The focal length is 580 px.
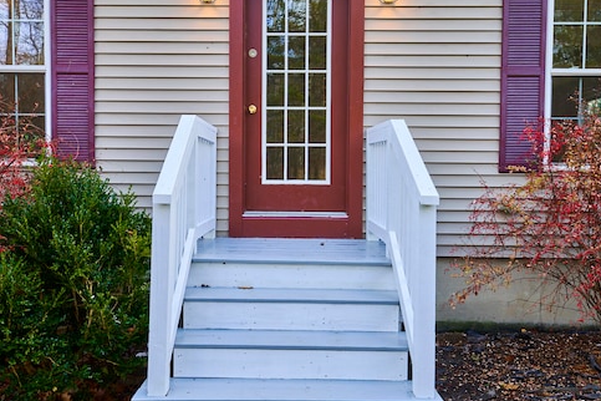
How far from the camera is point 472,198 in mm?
4504

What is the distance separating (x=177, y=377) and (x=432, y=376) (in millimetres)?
1270

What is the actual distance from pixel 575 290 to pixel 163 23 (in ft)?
11.5

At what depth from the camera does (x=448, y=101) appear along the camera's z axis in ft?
14.7

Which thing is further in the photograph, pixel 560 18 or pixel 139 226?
pixel 560 18

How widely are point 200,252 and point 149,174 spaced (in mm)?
1088

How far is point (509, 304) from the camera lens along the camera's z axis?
15.0 ft

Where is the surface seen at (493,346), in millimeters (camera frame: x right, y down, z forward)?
(1391, 1055, 4214)

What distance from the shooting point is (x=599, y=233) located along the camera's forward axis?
359 cm

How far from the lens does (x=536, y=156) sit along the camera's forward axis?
440 centimetres

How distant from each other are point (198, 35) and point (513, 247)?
2.90 meters

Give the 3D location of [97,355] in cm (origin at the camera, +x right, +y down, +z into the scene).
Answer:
(-108, 82, 305)

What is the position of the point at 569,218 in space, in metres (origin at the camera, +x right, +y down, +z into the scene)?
(1.73, 0.12, 3.76)

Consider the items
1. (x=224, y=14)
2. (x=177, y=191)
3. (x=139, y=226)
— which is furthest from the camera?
(x=224, y=14)

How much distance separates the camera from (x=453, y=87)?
4.47 meters

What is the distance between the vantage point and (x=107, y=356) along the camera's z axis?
3087 millimetres

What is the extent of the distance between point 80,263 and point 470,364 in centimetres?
258

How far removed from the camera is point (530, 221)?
405 cm

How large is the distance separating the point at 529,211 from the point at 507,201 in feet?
1.03

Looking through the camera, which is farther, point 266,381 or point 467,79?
point 467,79

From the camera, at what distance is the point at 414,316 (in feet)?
9.26

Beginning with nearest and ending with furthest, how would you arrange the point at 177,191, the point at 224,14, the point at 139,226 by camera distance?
the point at 177,191 → the point at 139,226 → the point at 224,14

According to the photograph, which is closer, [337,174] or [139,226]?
[139,226]
